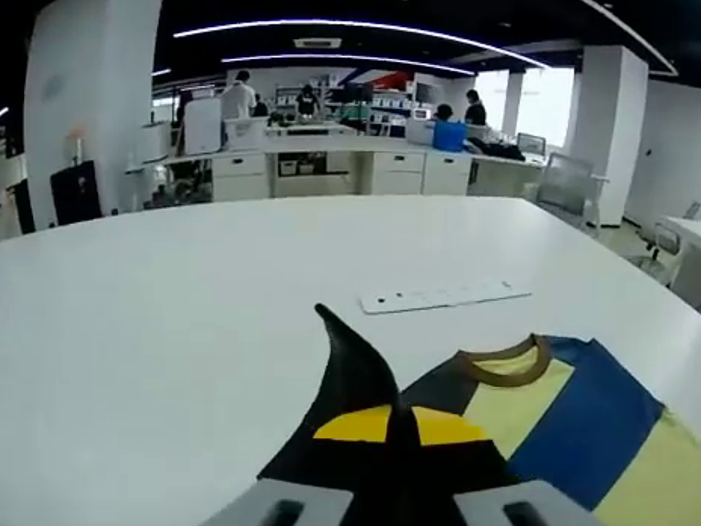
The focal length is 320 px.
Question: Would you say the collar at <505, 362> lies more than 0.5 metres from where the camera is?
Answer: no

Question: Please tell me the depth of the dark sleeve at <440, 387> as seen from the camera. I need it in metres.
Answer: Close to 0.315 metres.

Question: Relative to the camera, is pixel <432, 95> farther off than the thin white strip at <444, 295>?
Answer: yes

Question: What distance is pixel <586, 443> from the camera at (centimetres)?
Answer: Somewhere near 21.9 centimetres.

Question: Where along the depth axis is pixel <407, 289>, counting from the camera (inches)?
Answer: Maybe 19.8 inches.

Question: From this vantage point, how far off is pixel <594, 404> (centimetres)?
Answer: It's about 26.1 centimetres away.

